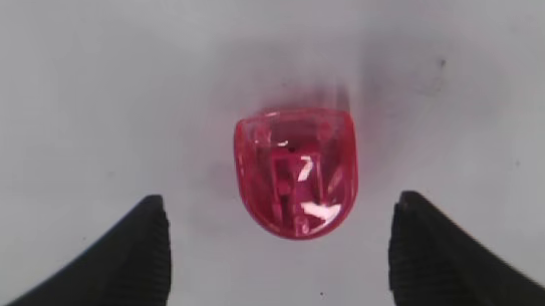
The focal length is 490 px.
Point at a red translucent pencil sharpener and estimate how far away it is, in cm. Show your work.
Position in the image: (296, 166)
Edge pixels: (292, 110), (302, 238)
Size in pixels = √((302 − 292)² + (238 − 110)²) = 128 px
Actual size ≈ 4.0 cm
Distance = focal length × actual size / size in pixels = 490 × 4.0 / 128 = 15.3 cm
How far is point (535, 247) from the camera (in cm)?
17.2
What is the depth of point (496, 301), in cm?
7.3
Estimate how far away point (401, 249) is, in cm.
10.9
